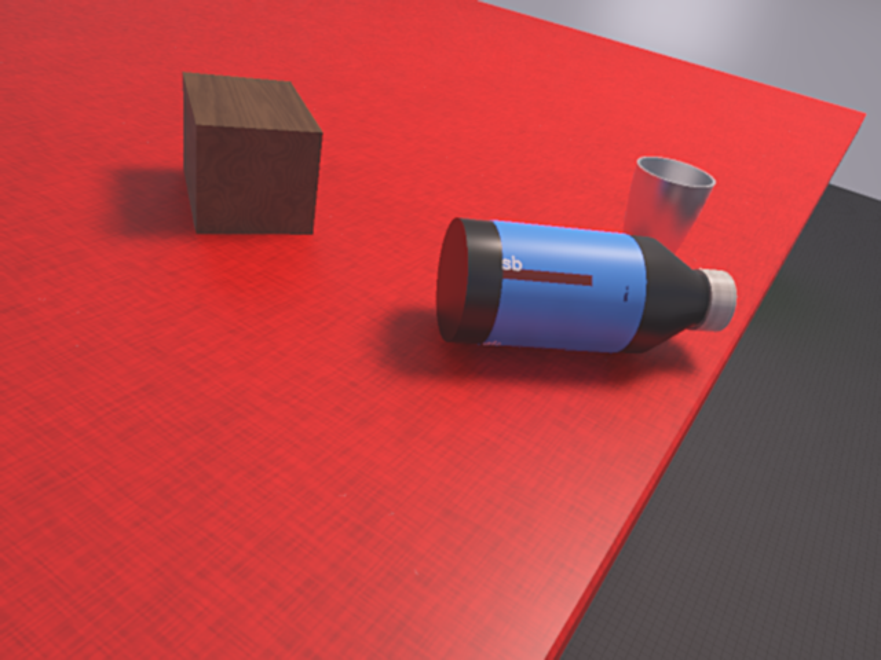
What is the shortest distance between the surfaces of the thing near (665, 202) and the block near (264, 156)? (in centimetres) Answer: 18.0 centimetres
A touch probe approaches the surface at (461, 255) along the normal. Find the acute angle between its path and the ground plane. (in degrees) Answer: 1 degree
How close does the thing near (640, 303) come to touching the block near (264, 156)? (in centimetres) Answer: 8.3 centimetres
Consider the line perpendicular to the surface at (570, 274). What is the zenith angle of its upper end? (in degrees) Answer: 48 degrees
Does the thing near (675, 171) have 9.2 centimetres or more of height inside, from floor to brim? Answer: no
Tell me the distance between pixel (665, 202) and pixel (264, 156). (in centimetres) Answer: 22.0 centimetres
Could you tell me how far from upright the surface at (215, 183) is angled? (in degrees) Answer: 0 degrees
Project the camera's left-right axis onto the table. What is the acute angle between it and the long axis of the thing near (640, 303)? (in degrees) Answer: 10 degrees
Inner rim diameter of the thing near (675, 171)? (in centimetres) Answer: 4.3 centimetres
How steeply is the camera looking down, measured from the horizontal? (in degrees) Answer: 32 degrees
